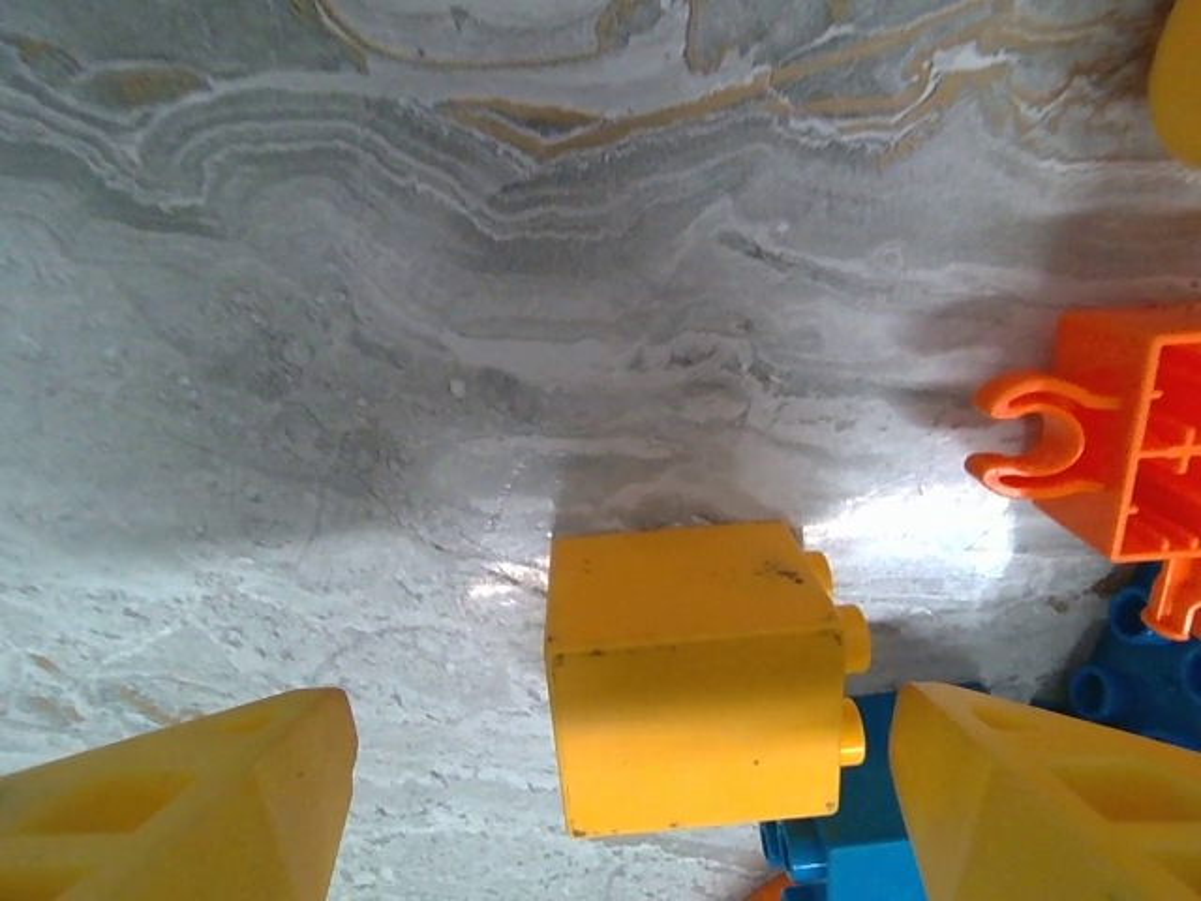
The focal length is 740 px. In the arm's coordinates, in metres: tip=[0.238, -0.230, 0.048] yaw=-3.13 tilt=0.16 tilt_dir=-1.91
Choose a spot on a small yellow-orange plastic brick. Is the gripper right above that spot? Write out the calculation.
Small yellow-orange plastic brick: at (691, 672)
Spot straight below the gripper: (618, 714)
Error right in the picture: about 0.009 m
Error up in the picture: about 0.006 m
Picture right, in the arm's axes = (cos(yaw), sin(yaw)) = (cos(-3.13), sin(-3.13)) = (-1.000, -0.012)
Picture up, in the arm's axes = (-sin(yaw), cos(yaw)) = (0.012, -1.000)
Move = error right * picture right + error up * picture up = 0.009 * (-1.000, -0.012) + 0.006 * (0.012, -1.000) = (-0.009, -0.006) m
New position = tip + move = (0.238, -0.230) + (-0.009, -0.006) = (0.229, -0.236) m
Length of the move = sqrt((-0.009)^2 + (-0.006)^2) = 0.011 m
Lined up (within 0.02 m)? 0.011 < 0.02, so yes
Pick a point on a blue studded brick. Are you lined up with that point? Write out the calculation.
Blue studded brick: at (1145, 676)
Spot straight below the gripper: (618, 714)
Error right in the picture: about 0.087 m
Error up in the picture: about -0.010 m (as if seen from straight overhead; perspective puts the point's pixel above the landing spot)
Picture right, in the arm's axes = (cos(yaw), sin(yaw)) = (cos(-3.13), sin(-3.13)) = (-1.000, -0.012)
Picture up, in the arm's axes = (-sin(yaw), cos(yaw)) = (0.012, -1.000)
Move = error right * picture right + error up * picture up = 0.087 * (-1.000, -0.012) + (-0.010) * (0.012, -1.000) = (-0.087, 0.009) m
New position = tip + move = (0.238, -0.230) + (-0.087, 0.009) = (0.151, -0.221) m
Length of the move = sqrt((-0.087)^2 + 0.009^2) = 0.087 m
Lined up (within 0.02 m)? 0.087 >= 0.02, so no
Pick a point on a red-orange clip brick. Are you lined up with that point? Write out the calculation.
Red-orange clip brick: at (1108, 451)
Spot straight below the gripper: (618, 714)
Error right in the picture: about 0.064 m
Error up in the picture: about 0.032 m
Picture right, in the arm's axes = (cos(yaw), sin(yaw)) = (cos(-3.13), sin(-3.13)) = (-1.000, -0.012)
Picture up, in the arm's axes = (-sin(yaw), cos(yaw)) = (0.012, -1.000)
Move = error right * picture right + error up * picture up = 0.064 * (-1.000, -0.012) + 0.032 * (0.012, -1.000) = (-0.064, -0.033) m
New position = tip + move = (0.238, -0.230) + (-0.064, -0.033) = (0.174, -0.263) m
Length of the move = sqrt((-0.064)^2 + (-0.033)^2) = 0.072 m
Lined up (within 0.02 m)? 0.072 >= 0.02, so no
